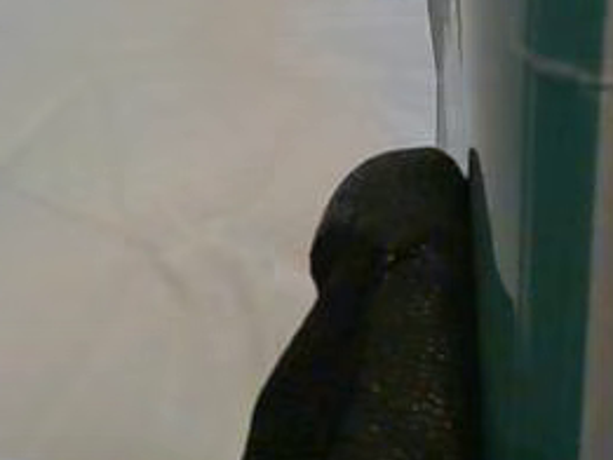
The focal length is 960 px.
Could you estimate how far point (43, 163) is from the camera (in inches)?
15.99

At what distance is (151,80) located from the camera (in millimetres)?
440

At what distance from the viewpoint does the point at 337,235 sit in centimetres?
7.8

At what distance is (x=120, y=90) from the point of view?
17.19 inches

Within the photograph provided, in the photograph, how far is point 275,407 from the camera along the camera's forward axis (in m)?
0.065

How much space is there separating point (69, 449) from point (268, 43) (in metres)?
0.210

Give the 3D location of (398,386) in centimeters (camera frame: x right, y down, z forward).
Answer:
(0.6, 1.0, 6.3)

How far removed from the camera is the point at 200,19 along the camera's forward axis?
1.545 feet

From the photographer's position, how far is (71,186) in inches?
15.53

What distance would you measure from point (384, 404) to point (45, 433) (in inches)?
10.91

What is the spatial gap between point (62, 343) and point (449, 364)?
0.290m

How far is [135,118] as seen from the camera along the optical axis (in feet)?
1.381

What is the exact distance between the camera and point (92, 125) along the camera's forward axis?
0.420m

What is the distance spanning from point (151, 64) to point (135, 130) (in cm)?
4.9

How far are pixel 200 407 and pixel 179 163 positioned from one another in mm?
113

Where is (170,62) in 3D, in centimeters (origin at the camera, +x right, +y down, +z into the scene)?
(-6.2, -7.8, 44.9)

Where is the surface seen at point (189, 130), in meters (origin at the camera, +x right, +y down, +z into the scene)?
(-0.049, -0.043, 0.410)
